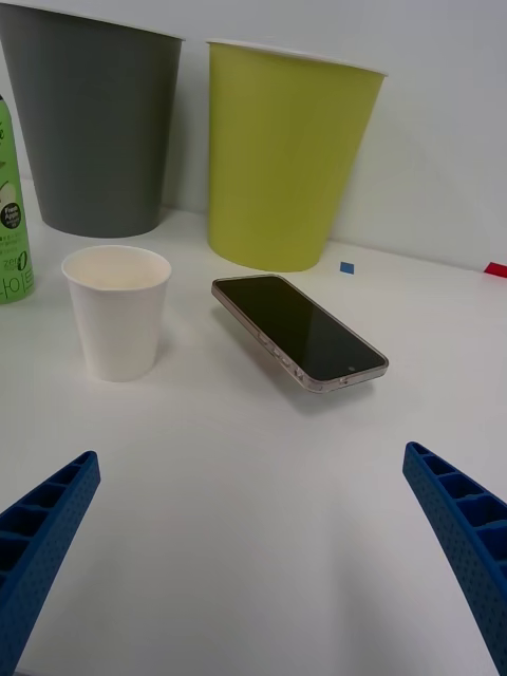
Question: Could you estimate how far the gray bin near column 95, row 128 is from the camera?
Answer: 0.453 metres

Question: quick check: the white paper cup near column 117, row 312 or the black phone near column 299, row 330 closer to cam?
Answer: The white paper cup

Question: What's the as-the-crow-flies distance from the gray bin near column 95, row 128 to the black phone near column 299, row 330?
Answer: 0.329 metres

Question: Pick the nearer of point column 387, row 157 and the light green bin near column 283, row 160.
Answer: The light green bin near column 283, row 160

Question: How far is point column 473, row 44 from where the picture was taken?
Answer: 0.506 metres

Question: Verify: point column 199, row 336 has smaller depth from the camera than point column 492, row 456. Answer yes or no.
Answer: No

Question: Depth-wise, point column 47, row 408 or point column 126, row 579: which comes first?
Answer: Point column 126, row 579

